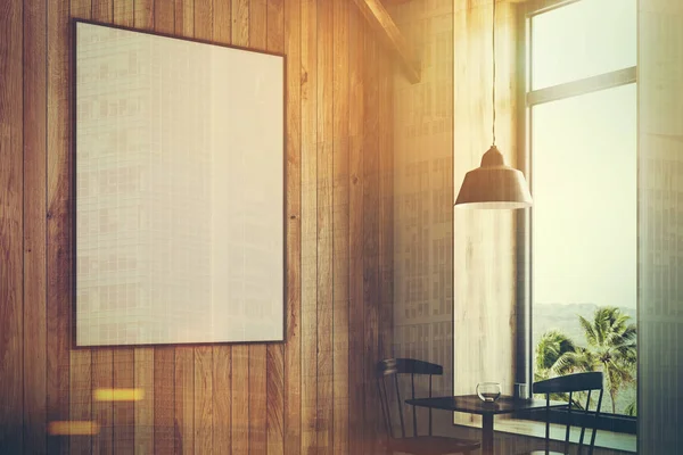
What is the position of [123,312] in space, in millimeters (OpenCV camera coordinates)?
(-963, 375, 3586)

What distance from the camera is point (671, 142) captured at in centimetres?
299

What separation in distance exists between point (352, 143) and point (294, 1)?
797 mm

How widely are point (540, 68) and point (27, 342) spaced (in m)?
2.71

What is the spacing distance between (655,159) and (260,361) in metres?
2.04

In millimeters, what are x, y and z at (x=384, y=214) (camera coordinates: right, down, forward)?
(235, -72, 4473)

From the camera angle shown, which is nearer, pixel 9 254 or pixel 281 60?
pixel 9 254

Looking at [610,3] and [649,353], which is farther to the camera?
[610,3]

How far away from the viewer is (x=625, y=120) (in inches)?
140

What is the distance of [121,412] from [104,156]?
1.13 m

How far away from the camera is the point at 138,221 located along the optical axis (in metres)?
3.66

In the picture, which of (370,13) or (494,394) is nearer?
(494,394)

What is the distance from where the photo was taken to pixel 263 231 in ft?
13.2

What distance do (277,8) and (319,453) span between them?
2270 mm

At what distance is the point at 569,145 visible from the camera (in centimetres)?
387

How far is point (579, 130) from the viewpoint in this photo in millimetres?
3807

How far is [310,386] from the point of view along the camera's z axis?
13.5ft

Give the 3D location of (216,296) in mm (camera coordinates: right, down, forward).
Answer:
(-594, 328, 3865)

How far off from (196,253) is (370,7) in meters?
1.58

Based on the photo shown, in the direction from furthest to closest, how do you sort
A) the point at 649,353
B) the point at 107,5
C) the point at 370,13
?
the point at 370,13
the point at 107,5
the point at 649,353

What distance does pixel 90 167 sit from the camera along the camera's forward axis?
3.56 meters

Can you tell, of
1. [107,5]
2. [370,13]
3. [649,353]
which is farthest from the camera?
[370,13]

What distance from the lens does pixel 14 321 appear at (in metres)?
3.32
